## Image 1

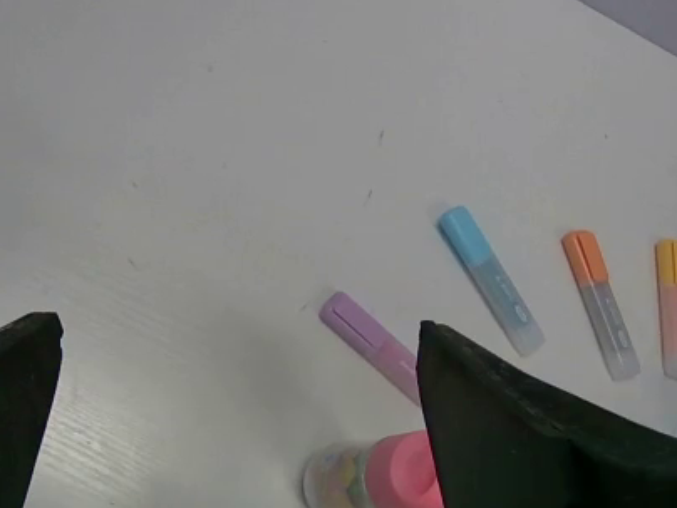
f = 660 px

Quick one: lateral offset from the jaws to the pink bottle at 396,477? right: 6.6 cm
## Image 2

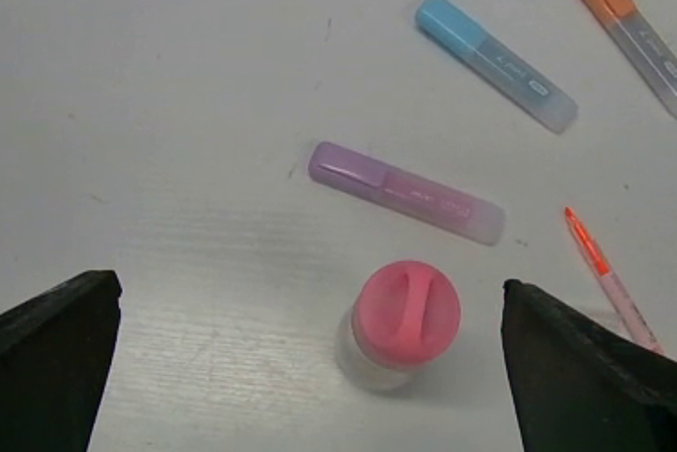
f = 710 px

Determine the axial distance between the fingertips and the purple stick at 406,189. 19.1 cm
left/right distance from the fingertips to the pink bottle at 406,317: right: 3.3 cm
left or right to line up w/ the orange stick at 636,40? right
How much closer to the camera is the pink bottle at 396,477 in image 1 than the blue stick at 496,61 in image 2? 14.6 cm
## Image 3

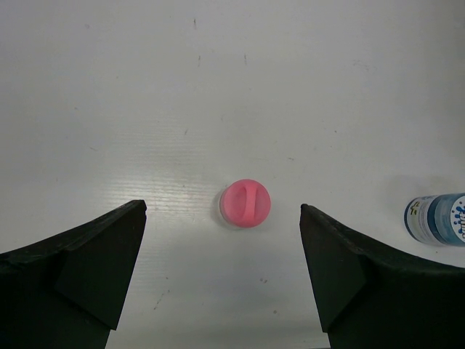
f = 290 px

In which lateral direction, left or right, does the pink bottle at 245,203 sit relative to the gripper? right
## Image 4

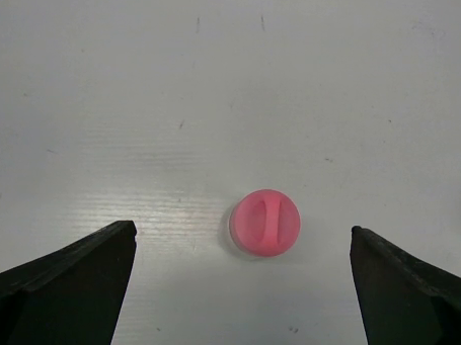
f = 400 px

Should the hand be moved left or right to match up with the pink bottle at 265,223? right
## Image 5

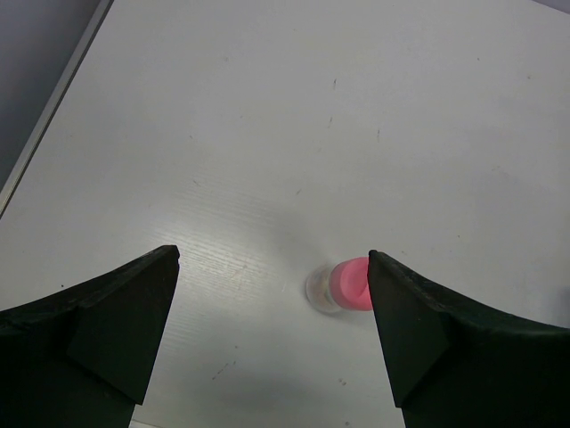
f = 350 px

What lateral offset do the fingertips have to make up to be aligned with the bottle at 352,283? right: 5.6 cm
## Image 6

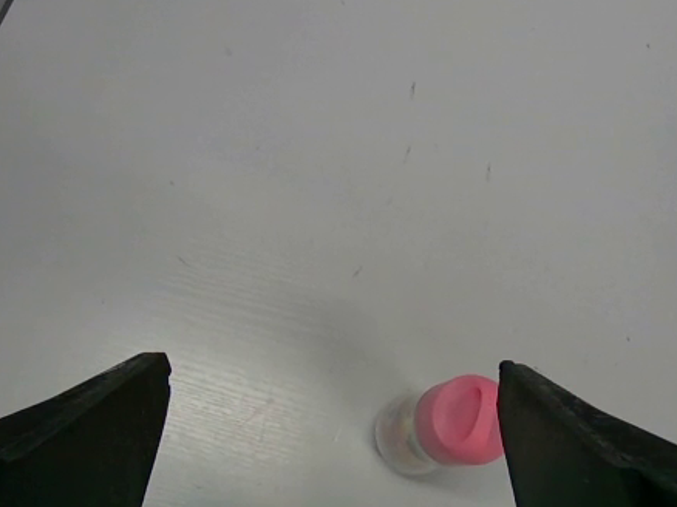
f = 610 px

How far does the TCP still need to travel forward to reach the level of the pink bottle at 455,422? 5.0 cm
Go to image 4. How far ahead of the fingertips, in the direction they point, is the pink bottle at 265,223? 5.0 cm
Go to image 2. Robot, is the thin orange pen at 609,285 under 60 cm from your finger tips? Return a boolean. true
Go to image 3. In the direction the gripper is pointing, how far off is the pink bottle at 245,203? 4.9 cm
